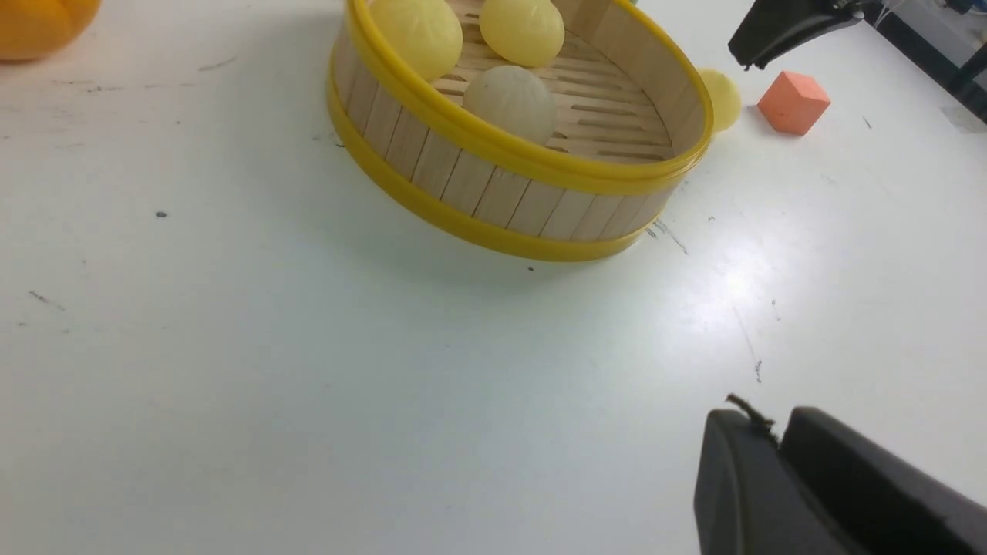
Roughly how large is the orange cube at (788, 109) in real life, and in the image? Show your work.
Physical size ≈ 5.0 cm
Edge pixels: (774, 128), (813, 78)
Apparent size = √((813 - 774)² + (128 - 78)²) = 63 px
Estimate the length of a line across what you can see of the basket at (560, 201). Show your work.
Physical size ≈ 21.6 cm
Edge pixels: (337, 130), (711, 130)
Apparent size = 711 - 337 = 374 px
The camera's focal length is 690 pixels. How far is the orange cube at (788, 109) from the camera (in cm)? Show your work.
Distance from the camera = focal length × physical size / apparent size = 690 × 5.0 / 63 = 54.8 cm
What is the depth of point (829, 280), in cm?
47.4
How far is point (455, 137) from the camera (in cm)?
33.0
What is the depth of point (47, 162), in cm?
30.4
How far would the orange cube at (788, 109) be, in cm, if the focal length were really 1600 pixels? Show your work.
Distance from the camera = focal length × physical size / apparent size = 1600 × 5.0 / 63 = 127.0 cm
